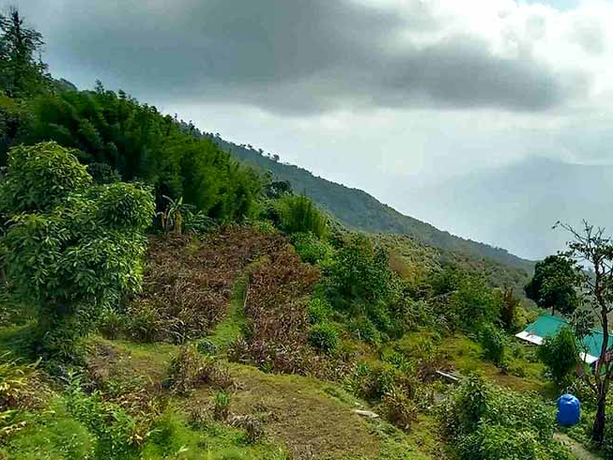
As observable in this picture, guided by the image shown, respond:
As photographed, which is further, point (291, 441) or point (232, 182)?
point (232, 182)

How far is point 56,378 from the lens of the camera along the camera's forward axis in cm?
552

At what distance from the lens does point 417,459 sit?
5889 millimetres

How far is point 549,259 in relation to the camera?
70.5 feet

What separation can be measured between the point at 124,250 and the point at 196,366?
215 cm

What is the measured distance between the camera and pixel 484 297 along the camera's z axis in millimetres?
14959

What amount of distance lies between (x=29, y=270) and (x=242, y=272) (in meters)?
6.96

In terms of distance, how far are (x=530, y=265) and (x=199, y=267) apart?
7250 centimetres

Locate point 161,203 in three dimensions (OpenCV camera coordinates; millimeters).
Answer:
(-4189, -775, 13910)

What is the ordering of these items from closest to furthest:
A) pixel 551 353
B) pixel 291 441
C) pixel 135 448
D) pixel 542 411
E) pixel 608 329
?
pixel 135 448 < pixel 291 441 < pixel 542 411 < pixel 608 329 < pixel 551 353

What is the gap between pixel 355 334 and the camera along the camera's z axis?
36.7ft

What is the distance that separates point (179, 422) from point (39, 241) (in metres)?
2.55

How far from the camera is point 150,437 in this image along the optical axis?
16.3 ft

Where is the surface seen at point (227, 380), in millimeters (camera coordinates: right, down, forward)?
(-1123, 2149, 6823)

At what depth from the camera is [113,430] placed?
4.36 meters

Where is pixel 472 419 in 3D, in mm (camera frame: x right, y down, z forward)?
(2394, 2724, 6823)

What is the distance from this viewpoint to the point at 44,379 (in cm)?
537

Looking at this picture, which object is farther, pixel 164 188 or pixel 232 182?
pixel 232 182

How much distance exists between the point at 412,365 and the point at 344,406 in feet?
11.4

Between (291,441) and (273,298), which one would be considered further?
(273,298)

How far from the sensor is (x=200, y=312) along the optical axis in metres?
9.31

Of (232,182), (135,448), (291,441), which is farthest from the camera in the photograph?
(232,182)

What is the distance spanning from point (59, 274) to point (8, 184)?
157 centimetres
